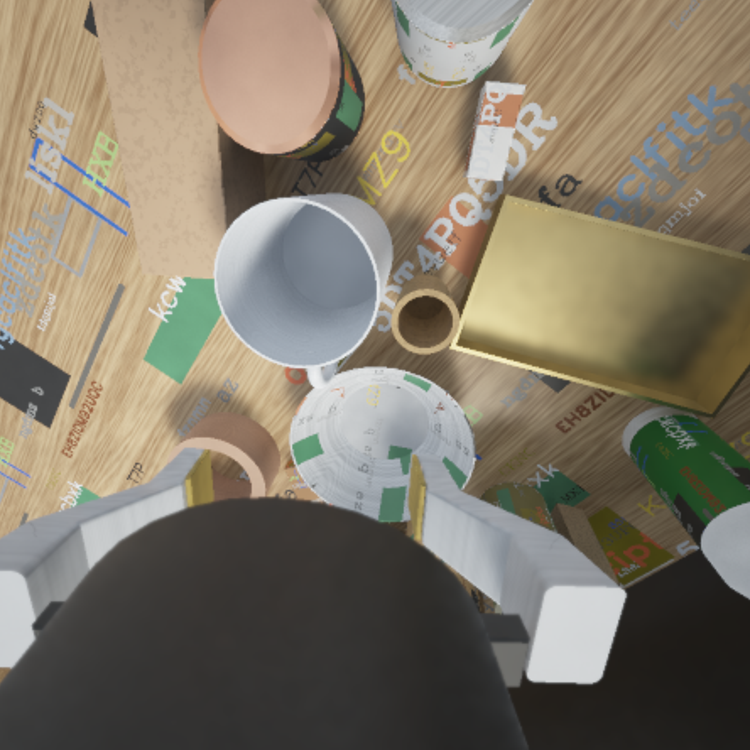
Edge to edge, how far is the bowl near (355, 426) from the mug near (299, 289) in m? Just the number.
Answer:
0.007
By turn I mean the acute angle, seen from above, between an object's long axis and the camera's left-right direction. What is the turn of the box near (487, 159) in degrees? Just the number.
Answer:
82
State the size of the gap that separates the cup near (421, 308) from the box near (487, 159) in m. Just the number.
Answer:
0.073
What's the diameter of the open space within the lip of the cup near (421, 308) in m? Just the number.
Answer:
0.039
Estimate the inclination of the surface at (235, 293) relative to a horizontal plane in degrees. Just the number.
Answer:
90
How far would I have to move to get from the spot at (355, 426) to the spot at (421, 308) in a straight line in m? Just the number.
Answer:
0.136
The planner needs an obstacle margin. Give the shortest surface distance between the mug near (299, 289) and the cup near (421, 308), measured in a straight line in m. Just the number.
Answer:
0.012
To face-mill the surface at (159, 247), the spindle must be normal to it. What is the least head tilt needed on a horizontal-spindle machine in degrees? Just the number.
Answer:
90
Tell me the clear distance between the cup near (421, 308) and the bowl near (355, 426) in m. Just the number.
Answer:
0.023
